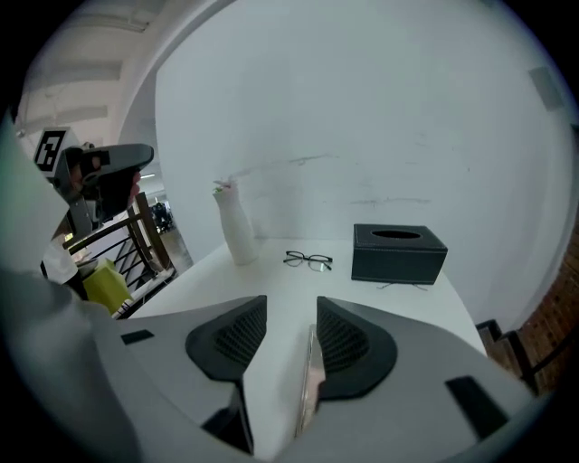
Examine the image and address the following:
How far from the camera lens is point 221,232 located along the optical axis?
0.67m

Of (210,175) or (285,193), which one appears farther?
(210,175)

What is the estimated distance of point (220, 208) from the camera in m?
0.35

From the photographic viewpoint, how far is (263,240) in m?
0.54

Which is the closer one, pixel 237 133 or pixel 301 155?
pixel 301 155

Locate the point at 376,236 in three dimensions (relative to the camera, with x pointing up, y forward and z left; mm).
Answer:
(-13, 262, -182)

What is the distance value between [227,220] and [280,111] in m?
0.39

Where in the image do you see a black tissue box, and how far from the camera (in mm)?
(398, 254), 218 mm

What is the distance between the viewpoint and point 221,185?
1.091 ft

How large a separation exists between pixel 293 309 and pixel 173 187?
1022 mm

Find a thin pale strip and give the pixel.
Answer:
[308,380]

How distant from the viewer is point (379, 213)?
1.257ft

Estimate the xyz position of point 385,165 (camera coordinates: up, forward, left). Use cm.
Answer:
(19.2, 33.0, -27.7)

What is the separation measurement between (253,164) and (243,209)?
19.1 centimetres

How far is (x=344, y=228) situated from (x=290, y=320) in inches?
12.88

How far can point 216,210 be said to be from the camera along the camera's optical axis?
636 mm

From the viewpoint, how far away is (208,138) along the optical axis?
0.50 meters

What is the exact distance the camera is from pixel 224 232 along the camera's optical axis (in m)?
0.38

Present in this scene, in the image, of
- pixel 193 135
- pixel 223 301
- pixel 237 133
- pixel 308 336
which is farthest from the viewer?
pixel 193 135
